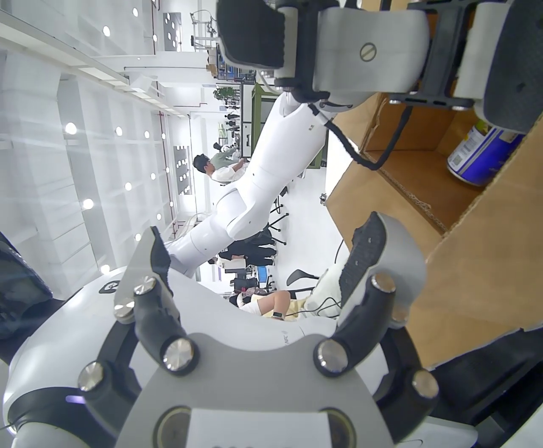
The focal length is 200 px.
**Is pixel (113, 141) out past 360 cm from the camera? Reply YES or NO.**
YES

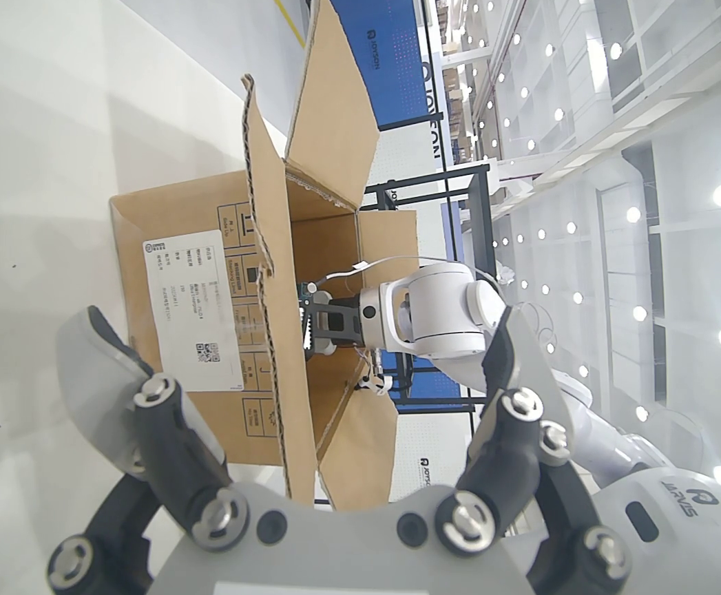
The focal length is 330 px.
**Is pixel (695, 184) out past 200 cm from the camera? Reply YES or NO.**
YES

